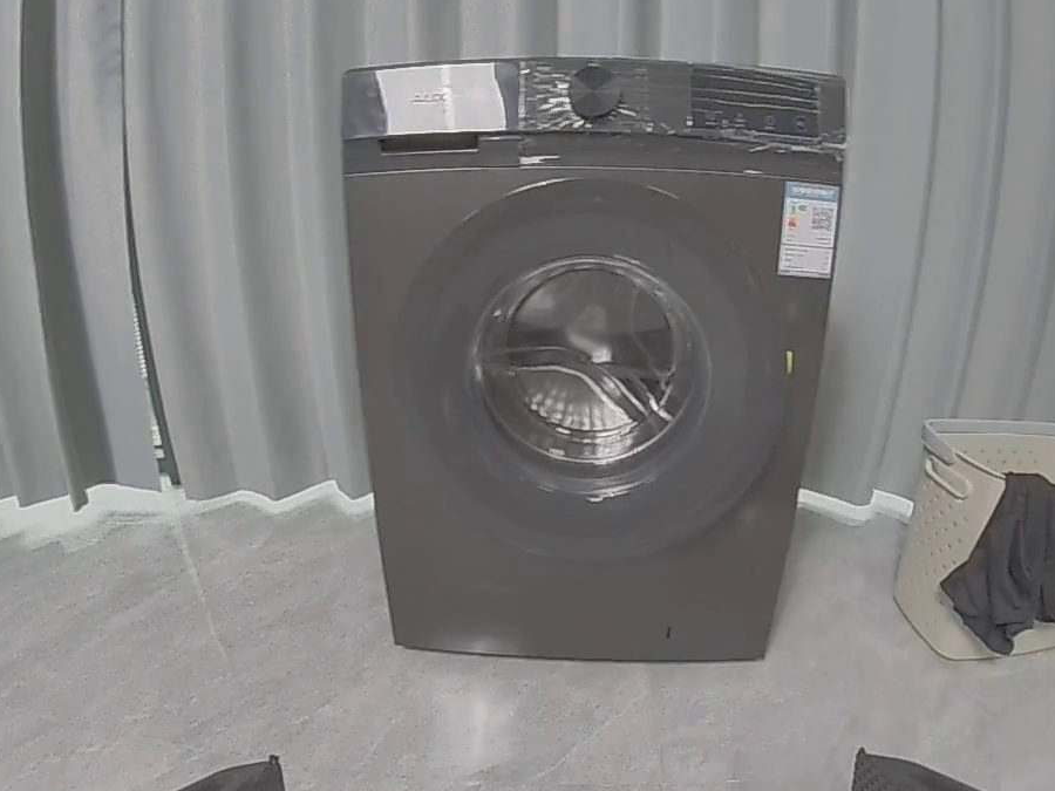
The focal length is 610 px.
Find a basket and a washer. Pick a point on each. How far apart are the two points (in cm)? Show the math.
Basket: pixel (943, 510), depth: about 89.2 cm
Washer: pixel (591, 253), depth: about 69.0 cm
Gap across the image: about 67.4 cm
Depth gap = 89.2 - 69.0 = 20.2 cm
Straight-line distance = sqrt(gap across the image^2 + depth gap^2) = sqrt(67.4^2 + 20.2^2) = 70.4 cm
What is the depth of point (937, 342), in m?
1.245
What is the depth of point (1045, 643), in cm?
87.8
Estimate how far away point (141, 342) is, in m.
1.248
